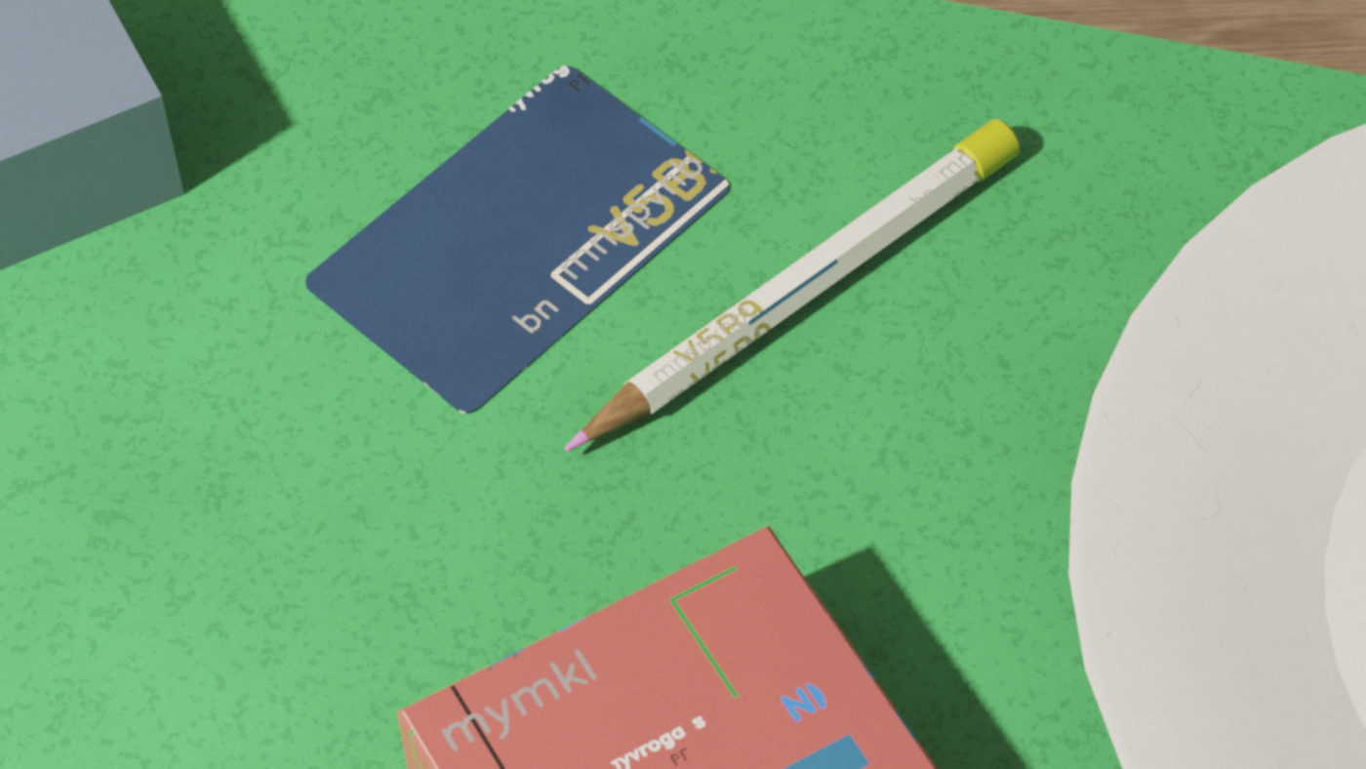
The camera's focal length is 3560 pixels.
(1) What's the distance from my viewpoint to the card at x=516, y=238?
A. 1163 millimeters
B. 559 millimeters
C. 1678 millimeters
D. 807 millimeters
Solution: D
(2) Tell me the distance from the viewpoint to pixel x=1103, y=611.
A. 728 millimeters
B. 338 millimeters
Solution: A
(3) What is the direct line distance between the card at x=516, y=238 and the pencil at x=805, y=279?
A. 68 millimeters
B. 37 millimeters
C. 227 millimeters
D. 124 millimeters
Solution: A
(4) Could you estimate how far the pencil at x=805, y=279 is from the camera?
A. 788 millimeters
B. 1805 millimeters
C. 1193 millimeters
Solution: A
